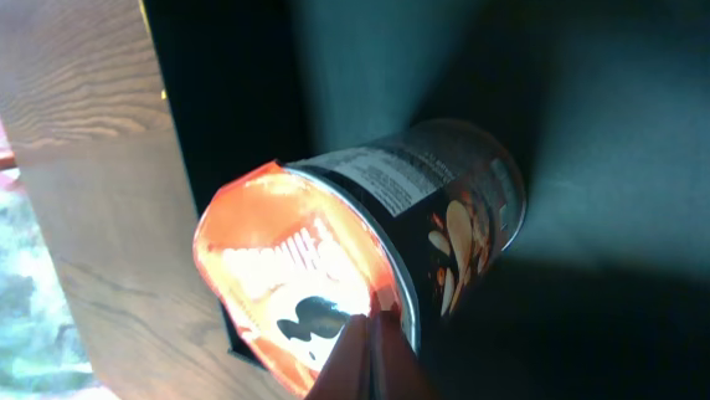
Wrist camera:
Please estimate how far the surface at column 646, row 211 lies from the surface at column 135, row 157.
Approx. 40.4 centimetres.

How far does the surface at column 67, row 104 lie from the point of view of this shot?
Approx. 46.5 centimetres.

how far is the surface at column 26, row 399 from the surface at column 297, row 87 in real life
Approx. 113.4 centimetres.

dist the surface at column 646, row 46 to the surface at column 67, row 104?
Approx. 54.6 centimetres.

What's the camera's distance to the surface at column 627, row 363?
Approx. 15.6 centimetres.

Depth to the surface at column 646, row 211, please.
Approx. 13.8 centimetres.

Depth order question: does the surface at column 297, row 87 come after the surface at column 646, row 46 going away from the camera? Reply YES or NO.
YES.

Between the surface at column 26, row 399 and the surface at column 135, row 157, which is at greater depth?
The surface at column 26, row 399.

